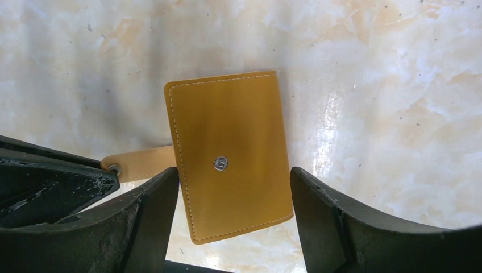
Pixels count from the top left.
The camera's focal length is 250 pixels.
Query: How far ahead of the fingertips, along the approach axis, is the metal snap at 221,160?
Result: Looks like 0.01m.
